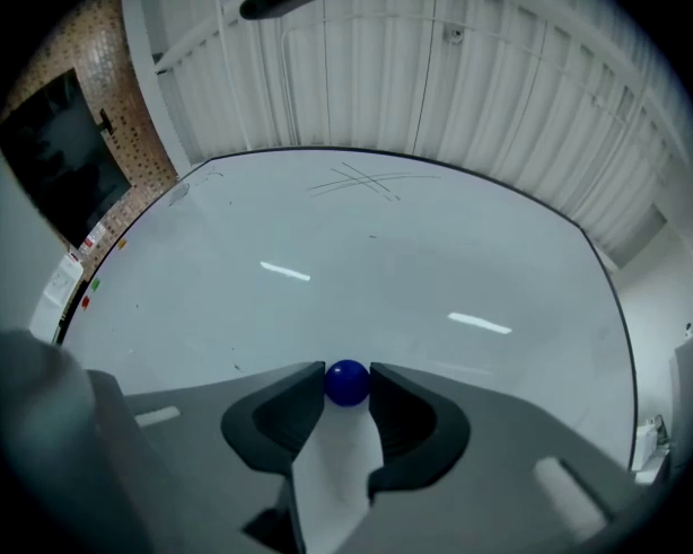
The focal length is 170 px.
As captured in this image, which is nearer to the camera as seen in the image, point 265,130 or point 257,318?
point 257,318

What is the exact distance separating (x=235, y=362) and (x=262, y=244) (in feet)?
0.40

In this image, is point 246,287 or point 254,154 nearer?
point 246,287

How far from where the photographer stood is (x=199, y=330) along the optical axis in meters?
0.12

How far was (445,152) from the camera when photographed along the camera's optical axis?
1.21 meters

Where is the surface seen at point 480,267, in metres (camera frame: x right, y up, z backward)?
(0.133, 0.009, -0.144)

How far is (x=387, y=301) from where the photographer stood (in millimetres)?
130

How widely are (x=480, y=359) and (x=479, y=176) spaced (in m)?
0.38

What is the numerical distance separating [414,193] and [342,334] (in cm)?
21.7

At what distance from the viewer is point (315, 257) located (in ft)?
0.52

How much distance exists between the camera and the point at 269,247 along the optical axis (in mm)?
170

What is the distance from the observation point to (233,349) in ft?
0.37

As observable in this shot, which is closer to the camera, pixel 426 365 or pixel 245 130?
pixel 426 365

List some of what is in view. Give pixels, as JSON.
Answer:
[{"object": "small round blue magnet", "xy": [348, 384]}]

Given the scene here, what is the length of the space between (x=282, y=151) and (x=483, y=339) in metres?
0.54

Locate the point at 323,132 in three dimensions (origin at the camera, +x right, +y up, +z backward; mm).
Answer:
(-226, 1399, -1351)

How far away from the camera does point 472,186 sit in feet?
0.80

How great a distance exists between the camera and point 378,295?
13.4 centimetres
